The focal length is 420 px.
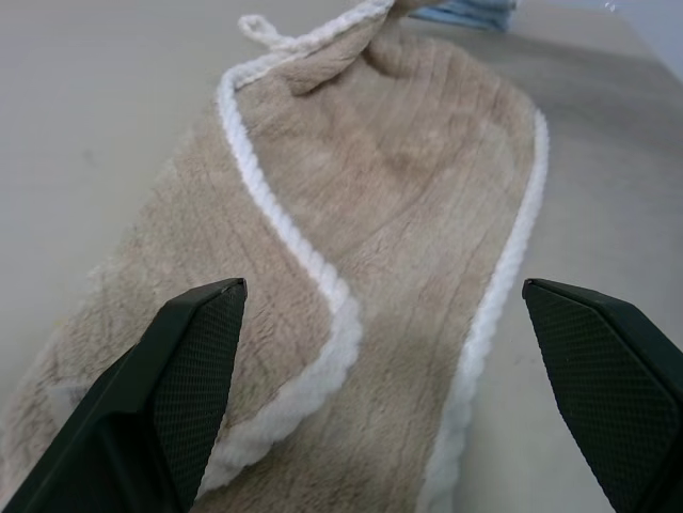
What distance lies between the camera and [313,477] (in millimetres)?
111

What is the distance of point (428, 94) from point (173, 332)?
0.805ft

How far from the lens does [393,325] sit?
150 millimetres

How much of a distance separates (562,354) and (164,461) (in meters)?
0.077

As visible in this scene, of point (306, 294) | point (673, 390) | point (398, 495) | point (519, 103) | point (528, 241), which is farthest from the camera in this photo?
point (519, 103)

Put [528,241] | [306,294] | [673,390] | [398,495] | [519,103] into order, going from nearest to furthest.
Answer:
[673,390] < [398,495] < [306,294] < [528,241] < [519,103]

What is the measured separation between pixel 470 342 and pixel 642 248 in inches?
4.90

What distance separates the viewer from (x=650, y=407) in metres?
0.062

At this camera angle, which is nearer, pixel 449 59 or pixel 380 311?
pixel 380 311

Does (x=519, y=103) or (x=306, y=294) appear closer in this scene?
(x=306, y=294)

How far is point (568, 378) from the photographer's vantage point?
3.33 inches

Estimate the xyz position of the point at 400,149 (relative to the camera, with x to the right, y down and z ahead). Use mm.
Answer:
(32, -59, 229)

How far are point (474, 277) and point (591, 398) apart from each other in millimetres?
99

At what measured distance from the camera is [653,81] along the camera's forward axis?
37.2 centimetres

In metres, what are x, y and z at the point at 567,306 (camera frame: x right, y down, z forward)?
(0.046, 0.010, 0.086)

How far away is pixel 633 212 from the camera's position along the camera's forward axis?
22.8 centimetres

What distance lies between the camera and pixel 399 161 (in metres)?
0.220

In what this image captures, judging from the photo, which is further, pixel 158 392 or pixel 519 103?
pixel 519 103

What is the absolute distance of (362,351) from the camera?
13.9 centimetres

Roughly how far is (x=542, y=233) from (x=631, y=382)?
155mm

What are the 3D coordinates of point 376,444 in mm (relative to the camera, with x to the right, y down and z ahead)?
(10, 53, 119)

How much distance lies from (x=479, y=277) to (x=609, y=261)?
0.075m

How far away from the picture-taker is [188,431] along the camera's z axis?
0.226ft
